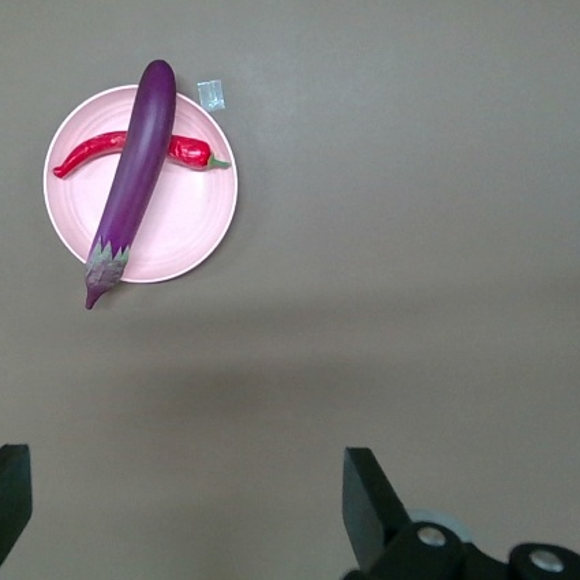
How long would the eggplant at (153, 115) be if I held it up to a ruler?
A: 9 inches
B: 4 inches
A
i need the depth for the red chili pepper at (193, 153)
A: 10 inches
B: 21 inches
B
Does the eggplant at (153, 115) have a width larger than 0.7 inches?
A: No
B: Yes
B
